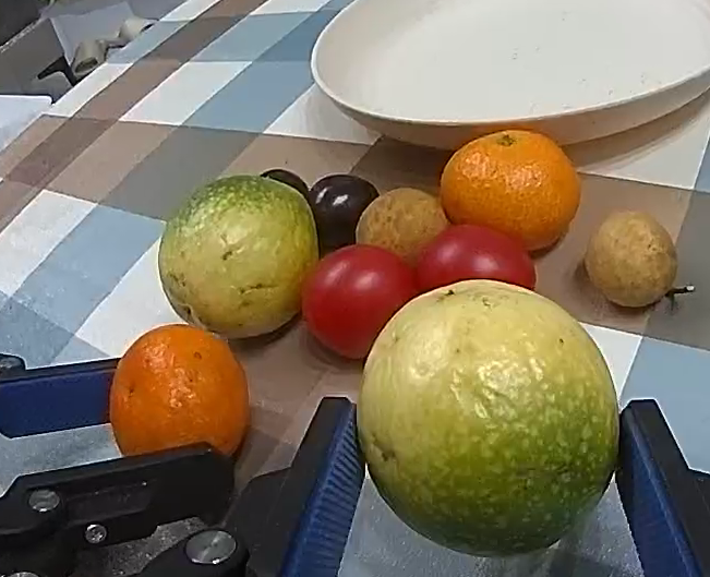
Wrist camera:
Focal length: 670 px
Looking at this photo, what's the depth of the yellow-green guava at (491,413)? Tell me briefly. Close to 0.099 meters.
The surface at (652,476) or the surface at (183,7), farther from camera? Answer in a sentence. That would be the surface at (183,7).
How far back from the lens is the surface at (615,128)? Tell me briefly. About 0.200 meters from the camera.
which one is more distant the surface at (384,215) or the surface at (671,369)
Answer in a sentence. The surface at (384,215) lies farther out.
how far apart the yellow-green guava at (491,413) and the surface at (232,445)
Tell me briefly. roughly 0.097 meters
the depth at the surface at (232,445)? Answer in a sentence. Its depth is about 0.176 meters.
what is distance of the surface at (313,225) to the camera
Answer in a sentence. The surface at (313,225) sits about 0.200 meters away.
